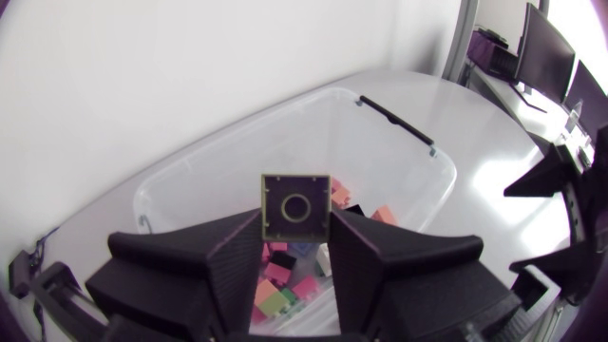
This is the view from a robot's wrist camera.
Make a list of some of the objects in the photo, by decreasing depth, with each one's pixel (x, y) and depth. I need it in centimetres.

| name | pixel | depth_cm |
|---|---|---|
| pink toy block | [335, 184] | 33.8 |
| pink toy block | [340, 198] | 32.3 |
| clear plastic bin | [323, 131] | 29.5 |
| pink toy block | [275, 246] | 27.5 |
| pink toy block | [383, 214] | 26.5 |
| pink toy block | [276, 273] | 24.8 |
| pink toy block | [309, 285] | 23.7 |
| pink toy block | [256, 316] | 21.8 |
| pink toy block | [265, 289] | 20.9 |
| green toy block | [273, 306] | 19.6 |

